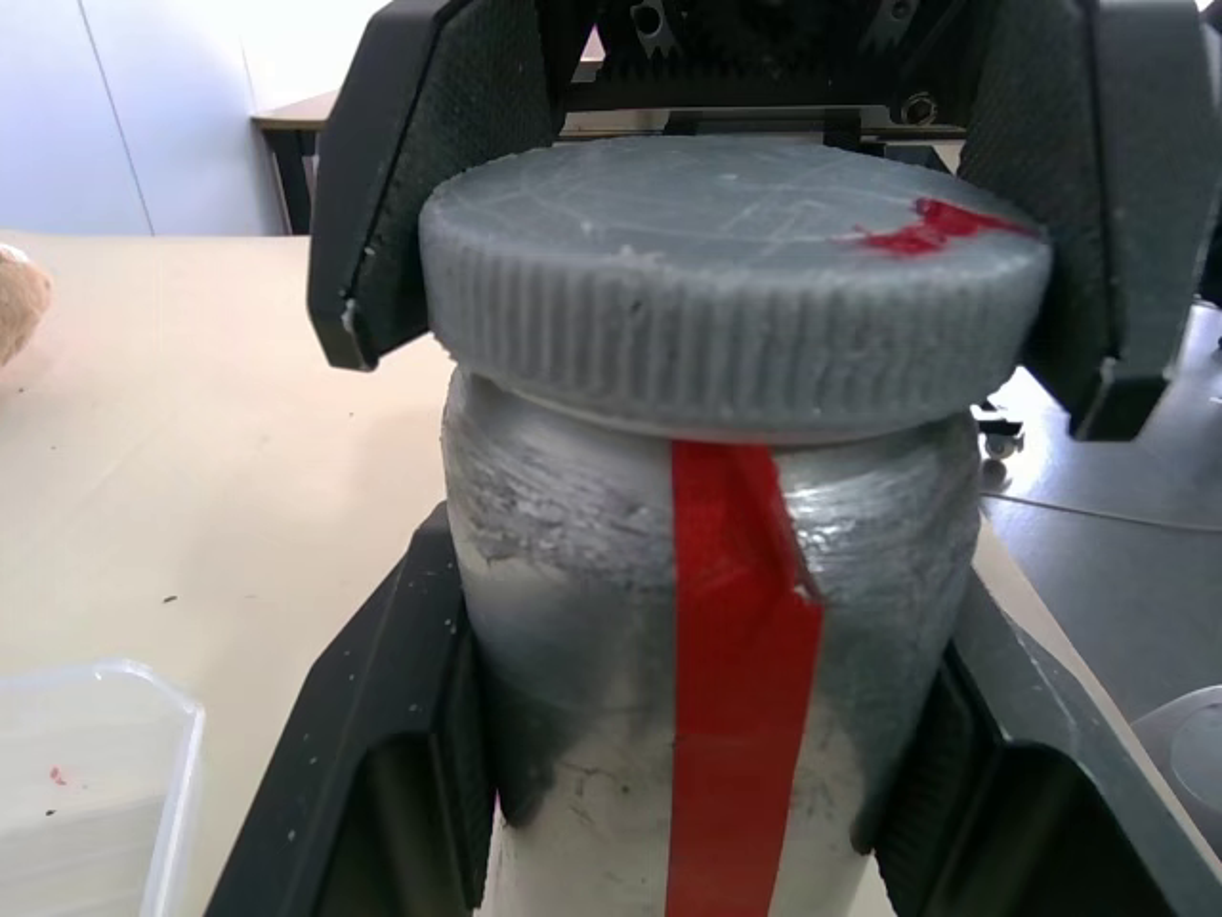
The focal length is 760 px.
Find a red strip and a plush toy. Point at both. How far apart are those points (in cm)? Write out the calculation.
Red strip: at (749, 612), depth ≈ 5.5 cm
Plush toy: at (23, 285), depth ≈ 38.3 cm
Offset across the image ≈ 32.9 cm
Depth offset = 38.3 − 5.5 = 32.8 cm
Total distance = √(offset across the image² + depth offset²) = √(32.9² + 32.8²) = 46.5 cm
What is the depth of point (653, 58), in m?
0.11
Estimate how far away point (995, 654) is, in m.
0.06
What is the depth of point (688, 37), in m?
0.10
